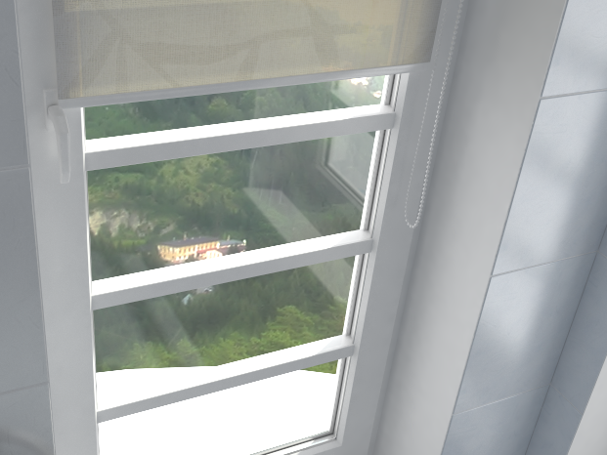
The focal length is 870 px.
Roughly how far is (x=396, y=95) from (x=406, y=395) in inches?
26.8

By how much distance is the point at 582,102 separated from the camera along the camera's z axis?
138cm

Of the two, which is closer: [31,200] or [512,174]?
[31,200]

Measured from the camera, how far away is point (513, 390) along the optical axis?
1.73 meters

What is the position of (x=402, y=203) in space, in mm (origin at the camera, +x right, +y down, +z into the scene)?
(179, -43, 1580)

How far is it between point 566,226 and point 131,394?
828 millimetres

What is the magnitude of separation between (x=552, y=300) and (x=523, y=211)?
0.26 meters

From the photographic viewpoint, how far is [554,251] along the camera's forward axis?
1.55m

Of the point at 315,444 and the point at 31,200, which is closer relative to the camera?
the point at 31,200

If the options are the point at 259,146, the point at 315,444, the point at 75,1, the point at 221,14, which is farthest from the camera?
the point at 315,444

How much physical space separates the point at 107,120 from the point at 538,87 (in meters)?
0.64

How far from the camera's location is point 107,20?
113 cm

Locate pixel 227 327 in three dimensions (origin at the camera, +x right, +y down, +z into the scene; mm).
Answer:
(-138, 181, 1559)

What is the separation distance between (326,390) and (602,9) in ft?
2.99

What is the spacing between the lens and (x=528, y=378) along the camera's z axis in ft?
5.70

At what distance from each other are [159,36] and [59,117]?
17 centimetres

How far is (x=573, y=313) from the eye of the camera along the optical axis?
1688 millimetres

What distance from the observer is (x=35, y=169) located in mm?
1210

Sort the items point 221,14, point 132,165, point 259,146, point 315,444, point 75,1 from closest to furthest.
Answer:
point 75,1 → point 221,14 → point 132,165 → point 259,146 → point 315,444

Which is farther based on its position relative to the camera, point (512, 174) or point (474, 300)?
point (474, 300)

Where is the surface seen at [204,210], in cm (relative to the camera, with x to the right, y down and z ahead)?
(-16, -3, 140)

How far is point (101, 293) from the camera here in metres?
1.39

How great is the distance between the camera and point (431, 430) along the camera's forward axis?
1751 millimetres
